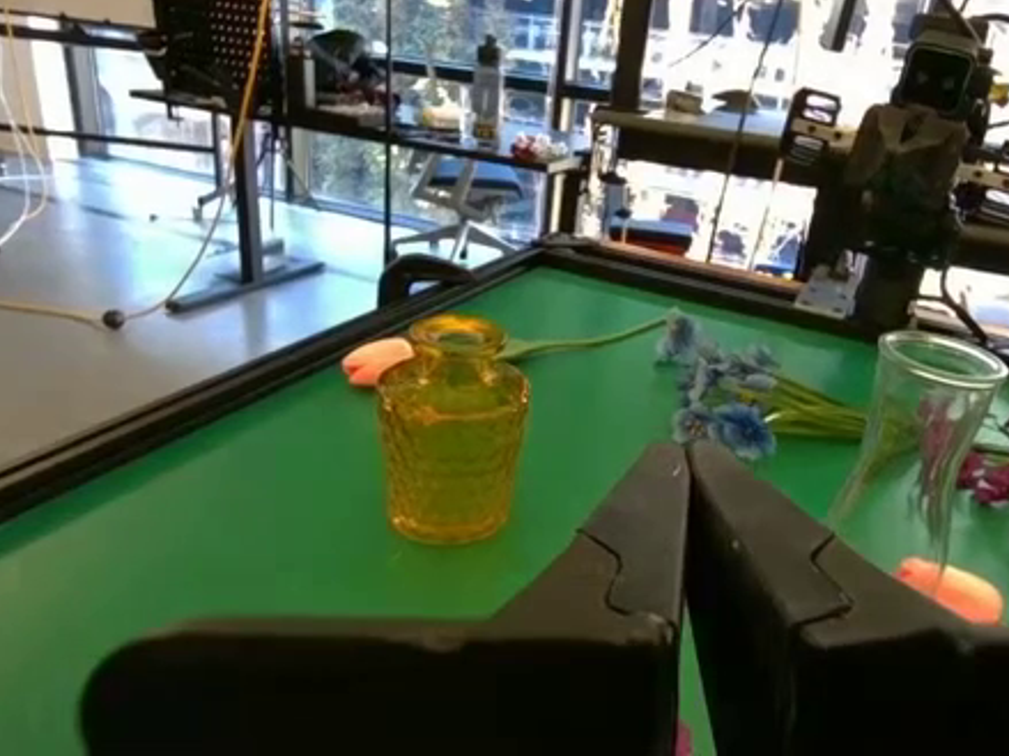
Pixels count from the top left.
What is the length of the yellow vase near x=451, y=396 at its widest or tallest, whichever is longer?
~4.3 inches

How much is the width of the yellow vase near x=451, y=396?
~2.6 inches

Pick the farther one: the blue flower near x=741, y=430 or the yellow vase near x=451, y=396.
The blue flower

